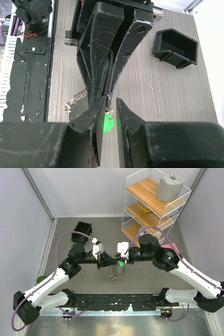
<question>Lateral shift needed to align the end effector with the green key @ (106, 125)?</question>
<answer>Roughly 0.4 cm left.</answer>
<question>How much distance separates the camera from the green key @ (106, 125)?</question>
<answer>The green key @ (106, 125) sits about 16.3 cm away.</answer>
